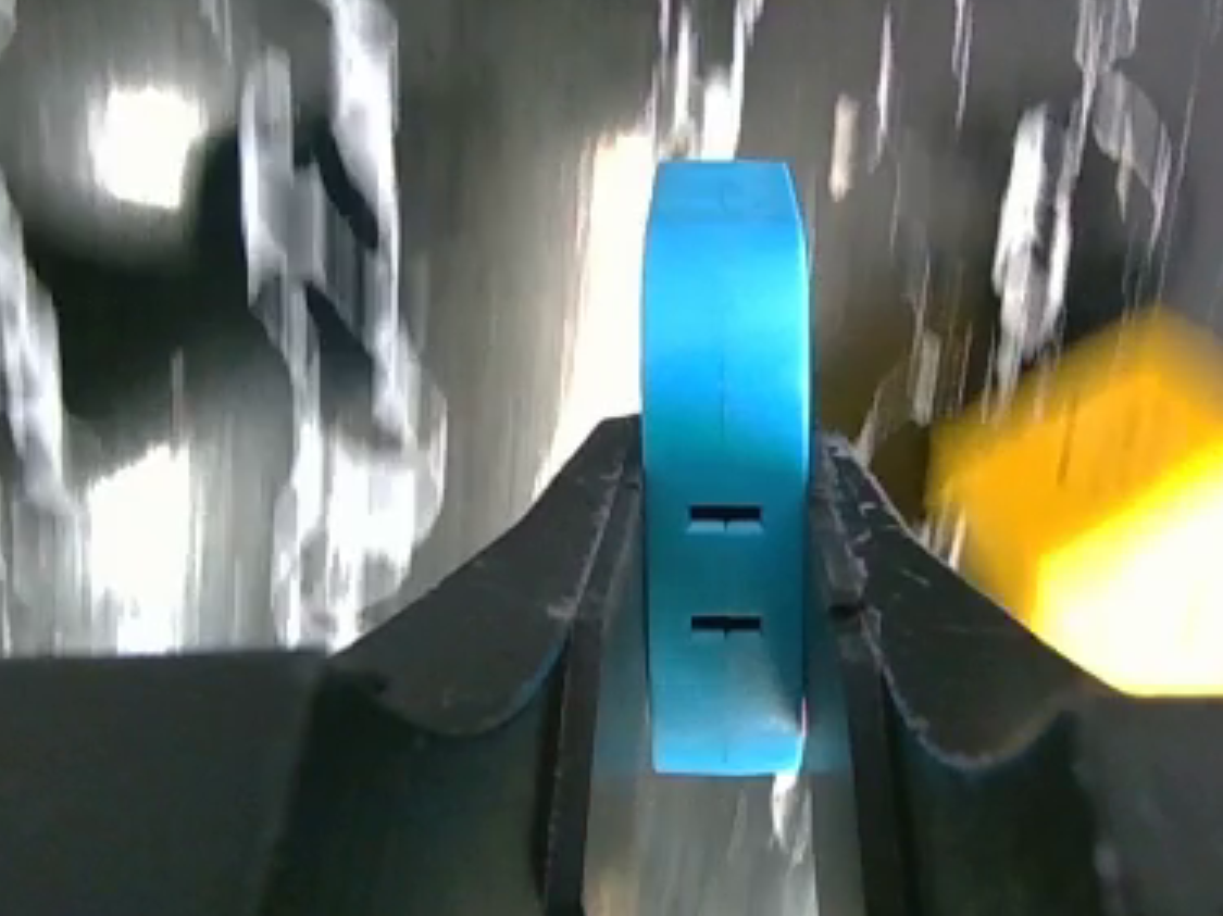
<question>which way does the yellow block at 1146,503 need to move to get to the blue block at 725,252? left or right?</question>
<answer>left</answer>
<question>Quick one: the blue block at 725,252 wider than 4 cm? Write 1 for yes and 0 for no.</question>
<answer>0</answer>
<question>Seen from the camera, does the yellow block at 1146,503 appear farther or closer than the blue block at 725,252?</question>
<answer>farther</answer>
<question>Toward the blue block at 725,252, does the yellow block at 1146,503 need to move up or down in the image?</question>
<answer>up</answer>
